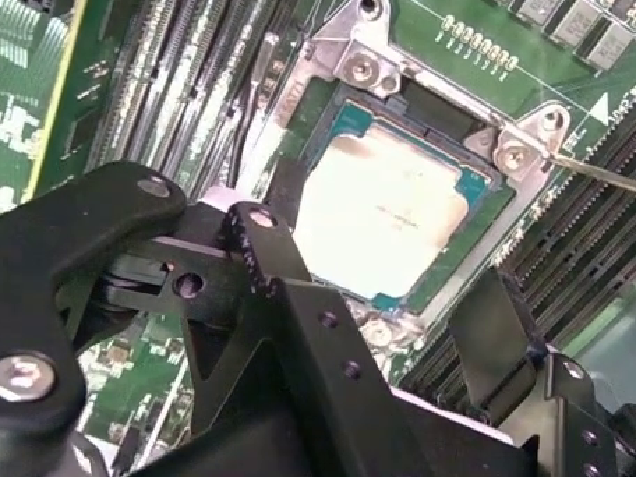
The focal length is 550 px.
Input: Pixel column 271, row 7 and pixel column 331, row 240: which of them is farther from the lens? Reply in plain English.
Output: Pixel column 331, row 240, I'd say.
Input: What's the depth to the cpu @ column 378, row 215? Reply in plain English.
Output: I'd estimate 15.4 centimetres.
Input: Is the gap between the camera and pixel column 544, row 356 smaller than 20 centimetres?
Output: Yes.
